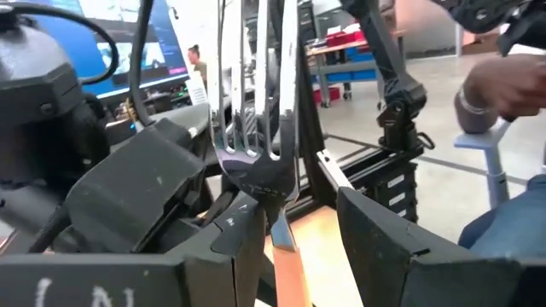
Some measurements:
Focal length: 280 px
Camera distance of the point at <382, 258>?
7.0 centimeters
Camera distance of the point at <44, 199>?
14.6 centimeters
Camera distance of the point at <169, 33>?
126.6 centimeters
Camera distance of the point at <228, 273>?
5.8 centimeters
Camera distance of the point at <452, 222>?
160.0 centimeters
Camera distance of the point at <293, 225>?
47.4 centimeters
